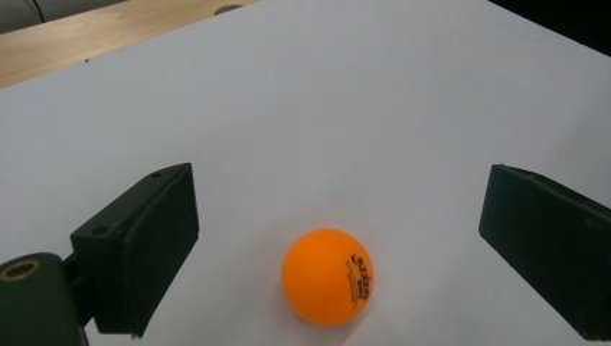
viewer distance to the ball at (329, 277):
12 cm.
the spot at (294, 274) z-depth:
13 cm.
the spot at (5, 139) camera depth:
18 cm.
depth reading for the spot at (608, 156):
23 cm.
